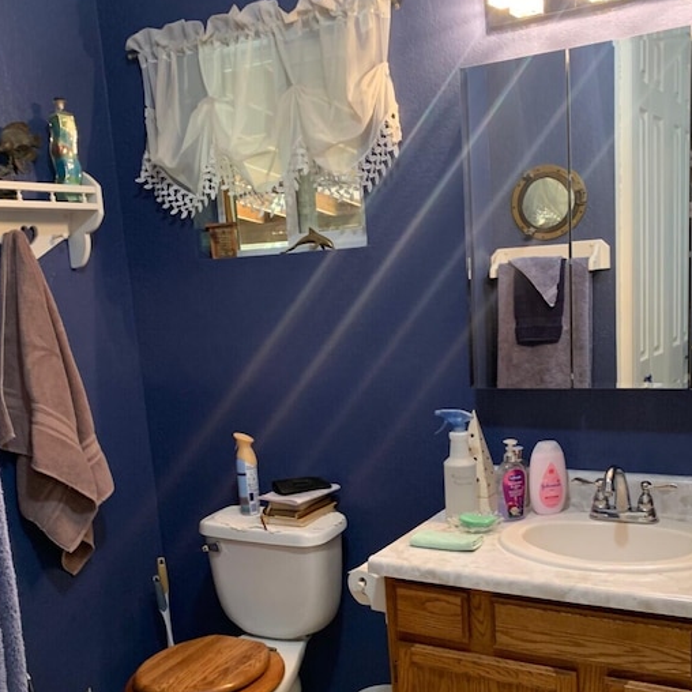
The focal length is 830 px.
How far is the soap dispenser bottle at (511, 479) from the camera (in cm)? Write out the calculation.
Edge pixels: (513, 439), (513, 520)
Real size ≈ 19.9 cm
Apparent size = 520 − 439 = 81 px
Depth = focal length × real size / apparent size = 830 × 19.9 / 81 = 203.9 cm
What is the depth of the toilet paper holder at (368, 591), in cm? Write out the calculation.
Edge pixels: (347, 574), (385, 611)
Real size ≈ 12.3 cm
Apparent size = √((385 − 347)² + (611 − 574)²) = 53 px
Depth = focal length × real size / apparent size = 830 × 12.3 / 53 = 192.6 cm
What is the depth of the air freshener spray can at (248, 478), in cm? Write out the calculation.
Edge pixels: (243, 433), (249, 515)
Real size ≈ 24.4 cm
Apparent size = √((249 − 243)² + (515 − 433)²) = 82 px
Depth = focal length × real size / apparent size = 830 × 24.4 / 82 = 247.0 cm
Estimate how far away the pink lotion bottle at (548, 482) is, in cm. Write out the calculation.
Edge pixels: (548, 439), (548, 515)
Real size ≈ 18.6 cm
Apparent size = 515 − 439 = 76 px
Depth = focal length × real size / apparent size = 830 × 18.6 / 76 = 203.1 cm
